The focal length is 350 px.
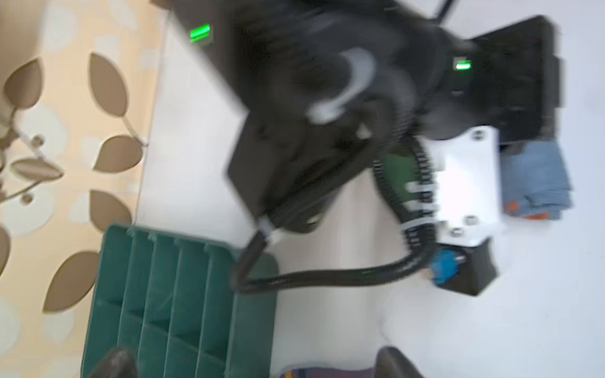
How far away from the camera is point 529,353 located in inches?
11.79

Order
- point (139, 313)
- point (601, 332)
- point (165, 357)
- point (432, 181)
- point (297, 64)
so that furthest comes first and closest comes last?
point (139, 313) → point (165, 357) → point (601, 332) → point (432, 181) → point (297, 64)

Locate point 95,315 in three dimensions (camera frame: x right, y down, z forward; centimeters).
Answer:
(-31.8, 18.1, 51.6)

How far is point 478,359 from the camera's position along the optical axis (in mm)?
317

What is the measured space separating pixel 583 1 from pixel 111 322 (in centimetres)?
65.1

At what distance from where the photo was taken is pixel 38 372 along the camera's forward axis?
54.3 centimetres

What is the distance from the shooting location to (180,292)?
1.450ft

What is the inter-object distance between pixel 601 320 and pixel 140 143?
2.229 feet

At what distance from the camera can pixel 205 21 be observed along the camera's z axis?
0.12 metres

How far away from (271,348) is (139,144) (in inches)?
18.04

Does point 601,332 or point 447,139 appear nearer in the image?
point 447,139

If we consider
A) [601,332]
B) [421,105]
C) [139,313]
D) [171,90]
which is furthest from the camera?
[171,90]

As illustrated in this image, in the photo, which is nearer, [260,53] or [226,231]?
[260,53]

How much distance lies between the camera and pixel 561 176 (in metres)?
0.27

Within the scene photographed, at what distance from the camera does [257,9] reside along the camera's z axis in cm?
9.8

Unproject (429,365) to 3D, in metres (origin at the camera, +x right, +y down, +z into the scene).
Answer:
(0.108, 0.142, 0.336)

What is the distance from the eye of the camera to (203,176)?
541 mm

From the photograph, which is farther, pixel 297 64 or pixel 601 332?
pixel 601 332

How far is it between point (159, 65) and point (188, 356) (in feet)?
1.72

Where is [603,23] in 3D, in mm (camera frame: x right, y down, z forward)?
(229, -121, 298)

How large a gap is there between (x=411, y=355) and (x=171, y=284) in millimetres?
320

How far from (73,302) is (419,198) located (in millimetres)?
616

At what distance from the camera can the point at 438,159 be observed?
0.22m
